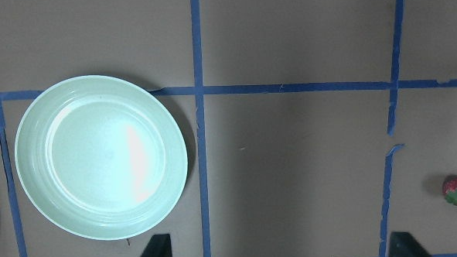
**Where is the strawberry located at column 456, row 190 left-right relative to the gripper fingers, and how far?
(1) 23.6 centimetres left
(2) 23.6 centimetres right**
2

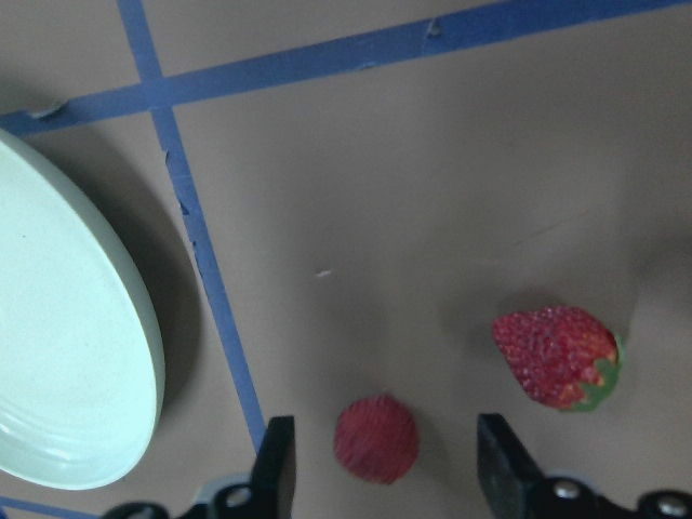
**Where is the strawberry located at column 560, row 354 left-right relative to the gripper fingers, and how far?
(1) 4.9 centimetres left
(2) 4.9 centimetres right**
2

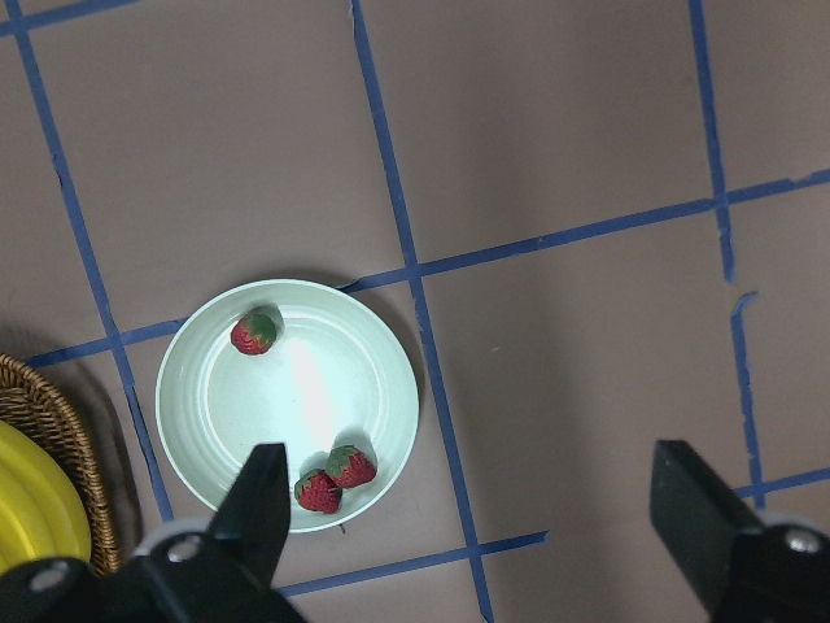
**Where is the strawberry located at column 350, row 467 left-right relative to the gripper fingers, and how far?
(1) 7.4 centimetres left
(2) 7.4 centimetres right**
1

